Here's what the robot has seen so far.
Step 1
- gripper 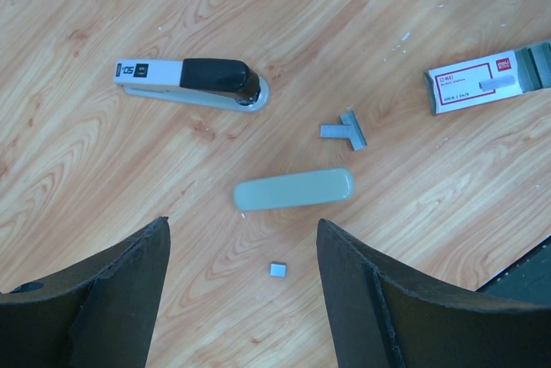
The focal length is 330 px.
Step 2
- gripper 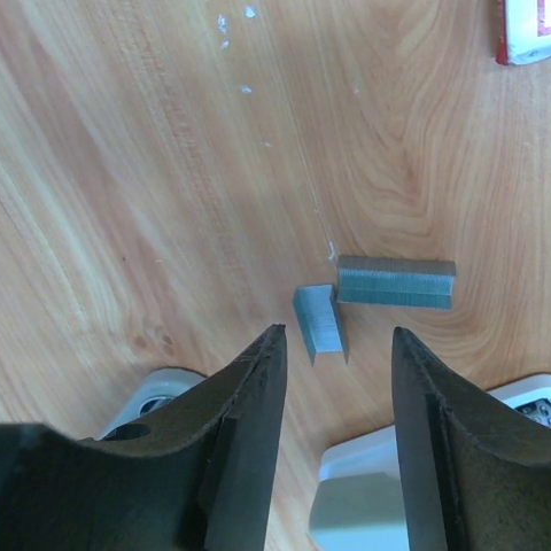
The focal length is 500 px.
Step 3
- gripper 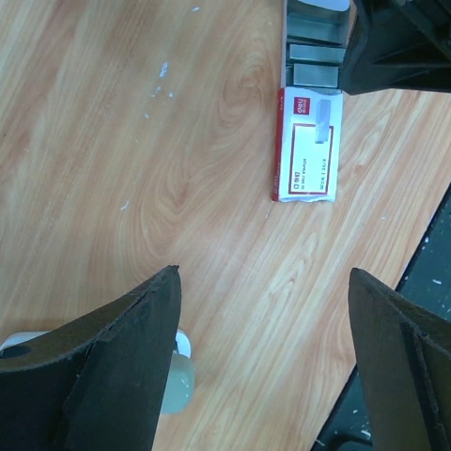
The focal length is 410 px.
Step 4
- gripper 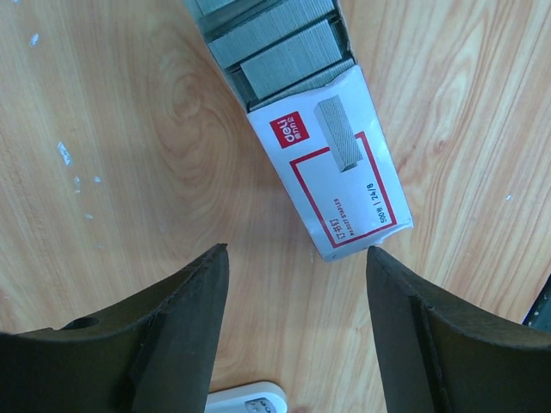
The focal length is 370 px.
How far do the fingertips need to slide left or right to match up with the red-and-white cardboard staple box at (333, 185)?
Right by 0.5 in.
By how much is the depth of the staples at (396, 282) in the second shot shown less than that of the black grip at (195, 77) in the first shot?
5.2 in.
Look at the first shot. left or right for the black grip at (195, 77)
Left.
